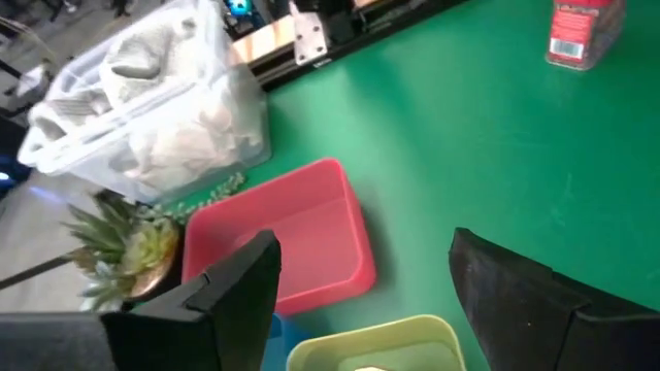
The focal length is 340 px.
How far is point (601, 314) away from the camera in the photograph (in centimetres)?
5.6

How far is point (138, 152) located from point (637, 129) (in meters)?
0.532

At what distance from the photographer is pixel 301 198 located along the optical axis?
37.3cm

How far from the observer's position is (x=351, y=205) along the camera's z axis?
0.319 metres

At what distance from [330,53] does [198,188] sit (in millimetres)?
279

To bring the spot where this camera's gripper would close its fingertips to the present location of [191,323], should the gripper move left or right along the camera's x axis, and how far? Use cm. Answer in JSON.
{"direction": "left", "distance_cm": 3.3}

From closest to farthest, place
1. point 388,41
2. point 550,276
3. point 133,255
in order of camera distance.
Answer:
point 550,276 < point 133,255 < point 388,41

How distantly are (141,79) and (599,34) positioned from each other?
0.503 metres

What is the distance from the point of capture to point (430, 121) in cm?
40.7

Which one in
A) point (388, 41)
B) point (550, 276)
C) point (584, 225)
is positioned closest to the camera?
point (550, 276)

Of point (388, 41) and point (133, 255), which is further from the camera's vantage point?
point (388, 41)

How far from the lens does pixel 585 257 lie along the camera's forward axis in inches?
11.00

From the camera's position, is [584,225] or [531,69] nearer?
[584,225]

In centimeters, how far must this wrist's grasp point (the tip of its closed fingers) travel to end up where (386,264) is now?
25.0

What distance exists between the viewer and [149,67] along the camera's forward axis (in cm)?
42.0

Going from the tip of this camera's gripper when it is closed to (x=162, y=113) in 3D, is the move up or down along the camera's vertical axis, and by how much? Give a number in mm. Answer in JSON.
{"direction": "up", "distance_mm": 104}

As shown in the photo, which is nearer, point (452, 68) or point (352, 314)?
point (352, 314)

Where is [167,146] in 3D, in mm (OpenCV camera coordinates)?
(-201, -51, 405)

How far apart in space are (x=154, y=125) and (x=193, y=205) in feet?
0.437

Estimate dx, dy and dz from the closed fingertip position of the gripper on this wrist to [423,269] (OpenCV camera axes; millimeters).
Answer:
(79, 61, 221)

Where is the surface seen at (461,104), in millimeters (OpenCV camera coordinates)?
(154, -102, 400)

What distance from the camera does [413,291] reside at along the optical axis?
1.063 ft

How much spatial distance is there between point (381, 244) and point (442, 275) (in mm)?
71

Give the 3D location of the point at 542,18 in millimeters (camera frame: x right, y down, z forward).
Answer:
(260, -212, 409)

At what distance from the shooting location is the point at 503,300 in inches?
3.02

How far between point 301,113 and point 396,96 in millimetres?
142

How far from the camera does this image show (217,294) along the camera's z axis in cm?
6.4
